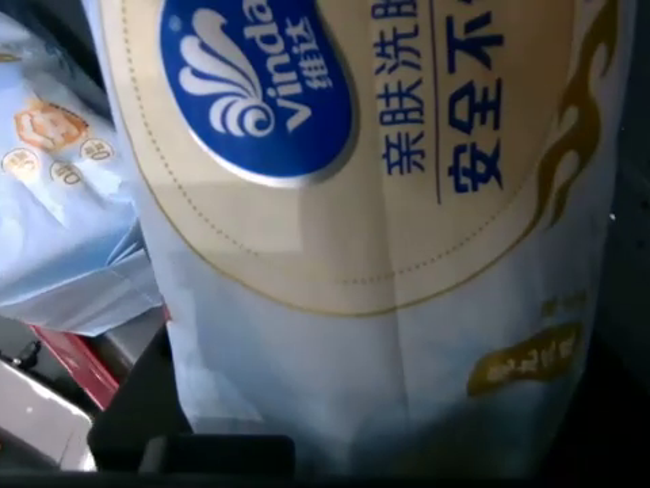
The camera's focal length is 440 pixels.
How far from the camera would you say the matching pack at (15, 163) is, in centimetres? Its depth is about 14.7 centimetres.
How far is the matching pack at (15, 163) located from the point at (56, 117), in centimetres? Looks like 2.1 centimetres.
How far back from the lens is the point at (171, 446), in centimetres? About 7.2 centimetres from the camera.
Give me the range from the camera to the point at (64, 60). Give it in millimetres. 187 millimetres.
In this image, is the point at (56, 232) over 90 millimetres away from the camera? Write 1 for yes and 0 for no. 1
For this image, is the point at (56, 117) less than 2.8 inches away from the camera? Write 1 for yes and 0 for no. 0
